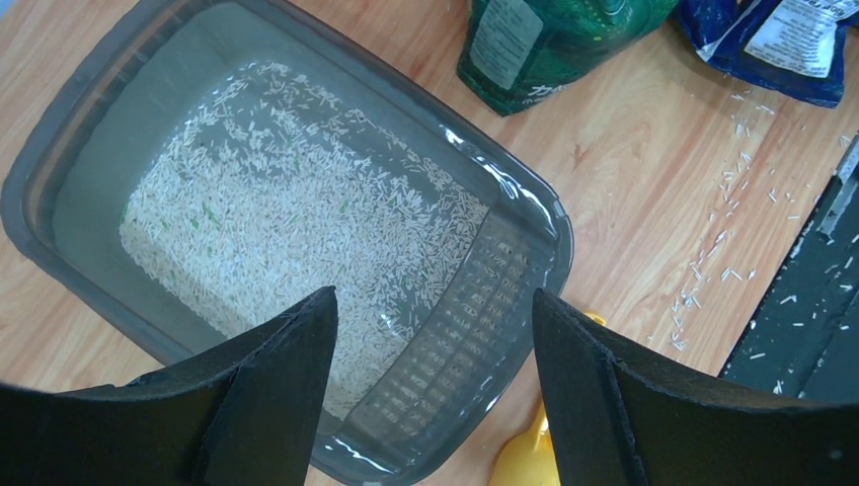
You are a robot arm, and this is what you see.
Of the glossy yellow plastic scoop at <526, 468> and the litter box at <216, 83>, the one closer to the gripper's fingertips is the glossy yellow plastic scoop.
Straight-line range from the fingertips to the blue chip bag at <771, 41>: 354 millimetres.
